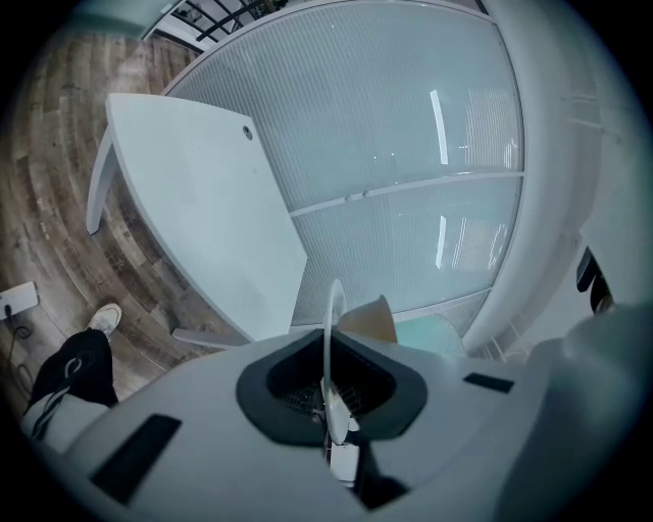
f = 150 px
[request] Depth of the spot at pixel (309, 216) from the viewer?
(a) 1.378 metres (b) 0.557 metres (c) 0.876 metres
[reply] c
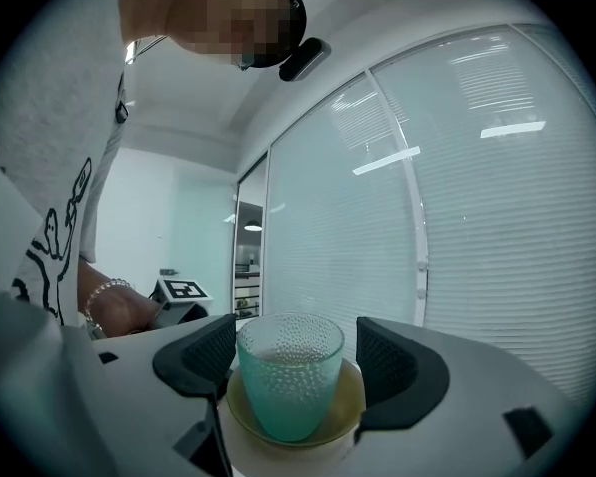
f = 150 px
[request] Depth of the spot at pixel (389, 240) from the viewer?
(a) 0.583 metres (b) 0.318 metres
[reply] a
